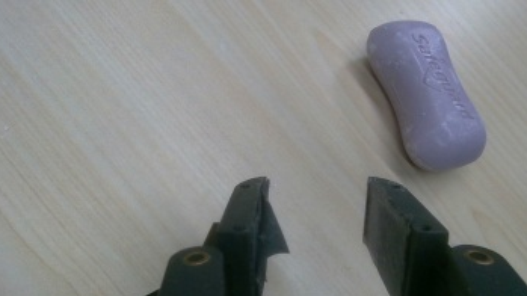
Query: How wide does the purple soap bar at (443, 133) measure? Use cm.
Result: about 3.7 centimeters
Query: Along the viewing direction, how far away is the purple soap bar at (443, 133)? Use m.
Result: about 0.171 meters
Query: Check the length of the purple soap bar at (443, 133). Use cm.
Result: about 9.0 centimeters
